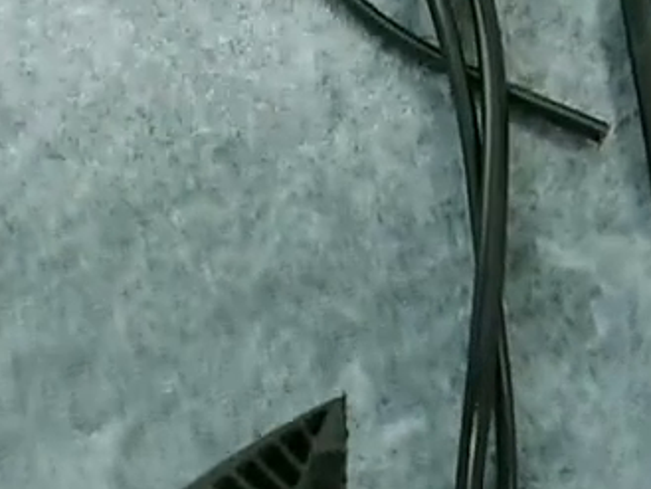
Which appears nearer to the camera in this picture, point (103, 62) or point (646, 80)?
point (646, 80)

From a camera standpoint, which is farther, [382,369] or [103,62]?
[103,62]

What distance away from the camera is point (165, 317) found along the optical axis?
159 mm

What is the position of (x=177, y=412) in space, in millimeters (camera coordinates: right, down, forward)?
(-26, 29, 156)

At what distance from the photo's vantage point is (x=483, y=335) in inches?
5.52

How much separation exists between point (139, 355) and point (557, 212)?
76 mm

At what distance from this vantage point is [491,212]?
14.2cm

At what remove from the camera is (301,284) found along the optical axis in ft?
0.507

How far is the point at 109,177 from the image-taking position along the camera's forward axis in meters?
0.166

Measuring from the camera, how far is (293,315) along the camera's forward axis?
154mm

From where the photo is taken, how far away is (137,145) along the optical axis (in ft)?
0.545

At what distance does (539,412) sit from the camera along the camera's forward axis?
14.2 cm

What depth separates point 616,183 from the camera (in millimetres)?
145

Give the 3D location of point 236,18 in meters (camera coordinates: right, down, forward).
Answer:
(-0.016, -0.041, 0.166)

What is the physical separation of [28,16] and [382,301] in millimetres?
88

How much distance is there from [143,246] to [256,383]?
32 millimetres

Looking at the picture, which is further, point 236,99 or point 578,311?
point 236,99

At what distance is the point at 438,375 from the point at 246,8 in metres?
0.075

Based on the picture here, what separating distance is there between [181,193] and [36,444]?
5.1 cm

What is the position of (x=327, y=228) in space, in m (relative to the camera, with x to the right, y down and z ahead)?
(0.000, -0.003, 0.155)
